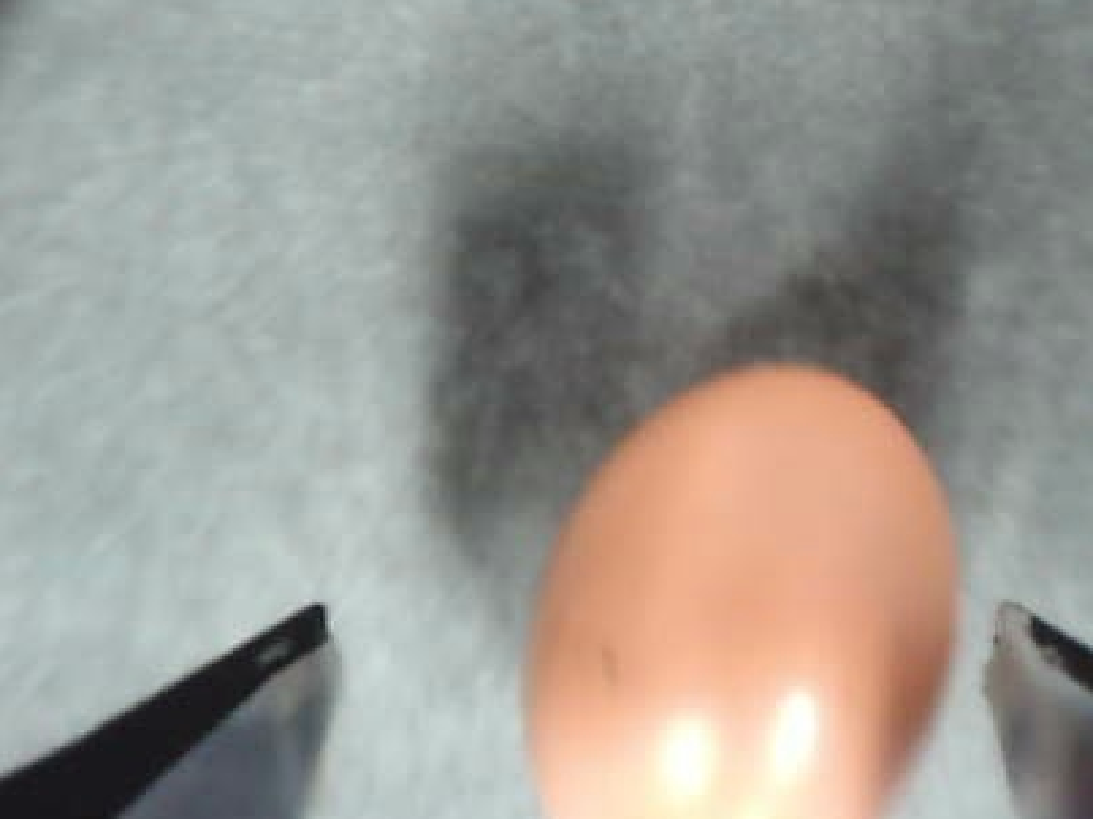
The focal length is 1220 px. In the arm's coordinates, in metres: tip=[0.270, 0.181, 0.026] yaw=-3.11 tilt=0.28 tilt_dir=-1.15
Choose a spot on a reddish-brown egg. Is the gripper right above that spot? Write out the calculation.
Reddish-brown egg: at (747, 638)
Spot straight below the gripper: (665, 636)
Offset right in the picture ≈ 0.009 m
Offset up in the picture ≈ 0.008 m
Picture right, in the arm's axes = (cos(yaw), sin(yaw)) = (cos(-3.11), sin(-3.11)) = (-1.000, -0.032)
Picture up, in the arm's axes = (-sin(yaw), cos(yaw)) = (0.032, -1.000)
Move = offset right * picture right + offset up * picture up = 0.009 * (-1.000, -0.032) + 0.008 * (0.032, -1.000) = (-0.009, -0.008) m
Target = tip + move = (0.270, 0.181) + (-0.009, -0.008) = (0.261, 0.173) m
Distance to move = sqrt((-0.009)^2 + (-0.008)^2) = 0.012 m
Lined up (within 0.02 m)? 0.012 < 0.02, so yes
